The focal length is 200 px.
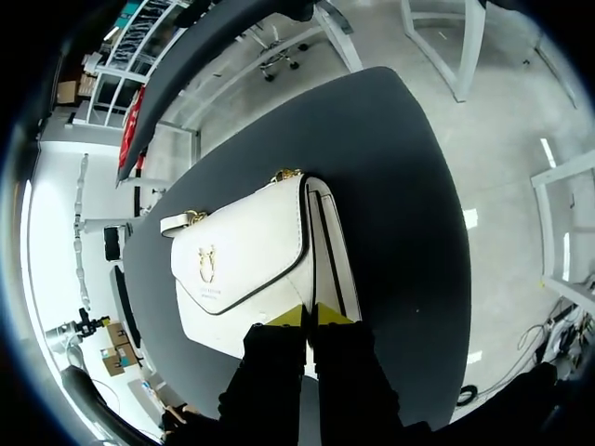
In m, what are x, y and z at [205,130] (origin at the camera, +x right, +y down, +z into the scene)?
(-0.979, -0.956, 1.518)

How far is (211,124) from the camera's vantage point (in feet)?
4.849

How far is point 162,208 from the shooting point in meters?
0.328

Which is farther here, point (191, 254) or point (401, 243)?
point (191, 254)

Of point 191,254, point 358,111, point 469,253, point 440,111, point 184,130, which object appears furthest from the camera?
point 184,130

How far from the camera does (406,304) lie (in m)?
0.136

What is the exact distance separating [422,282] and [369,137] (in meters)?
0.125

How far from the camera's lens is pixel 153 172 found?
2166 mm

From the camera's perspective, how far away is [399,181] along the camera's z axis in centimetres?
13.8

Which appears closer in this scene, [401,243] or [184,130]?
[401,243]

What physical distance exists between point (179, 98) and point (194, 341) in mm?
3218

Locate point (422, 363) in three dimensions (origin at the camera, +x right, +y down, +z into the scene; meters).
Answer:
(0.103, 0.120, 0.125)

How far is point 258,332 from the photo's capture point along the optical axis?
7.7cm

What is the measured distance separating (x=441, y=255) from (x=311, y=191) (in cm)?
10.9

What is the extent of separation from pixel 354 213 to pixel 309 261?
63 mm

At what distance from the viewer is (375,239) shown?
0.148 m

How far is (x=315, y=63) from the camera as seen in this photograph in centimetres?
98.5

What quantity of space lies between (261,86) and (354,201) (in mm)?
1565

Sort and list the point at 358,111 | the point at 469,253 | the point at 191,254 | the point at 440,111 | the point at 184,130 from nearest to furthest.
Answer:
1. the point at 469,253
2. the point at 358,111
3. the point at 191,254
4. the point at 440,111
5. the point at 184,130

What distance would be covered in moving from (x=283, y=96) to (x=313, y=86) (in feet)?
0.758

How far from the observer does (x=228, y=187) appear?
0.731 ft

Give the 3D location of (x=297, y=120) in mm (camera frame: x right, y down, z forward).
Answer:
(-12, -113, 178)

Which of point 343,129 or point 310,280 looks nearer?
point 310,280
